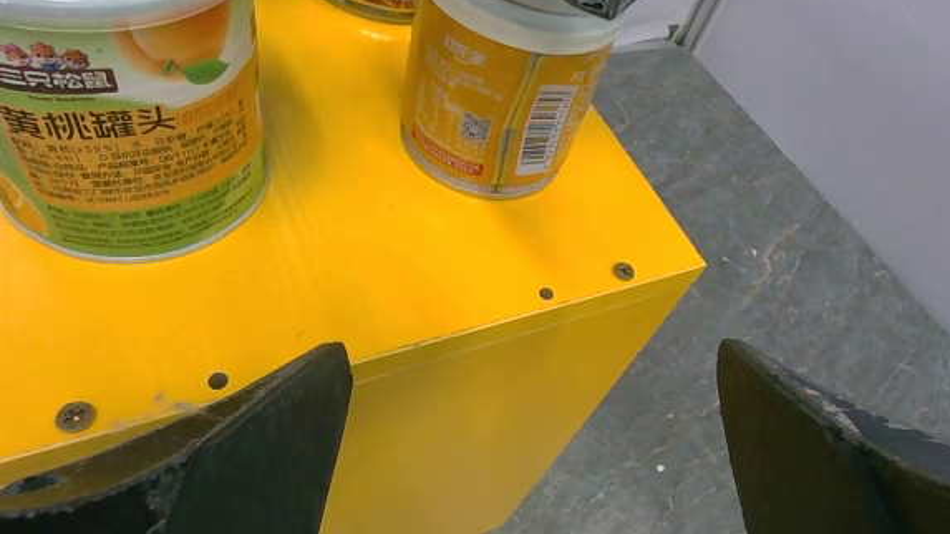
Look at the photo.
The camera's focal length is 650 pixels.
In order to align with the peach can at (125,57), should the arm translate left or right? Left, no doubt.
The gripper tips — how far from the straddled can at (489,90)? Round it. It measures 0.09 m.
How far must I push the gripper forward so the fingertips line up with the peach can at (125,57)? Round it. Roughly 0.04 m.
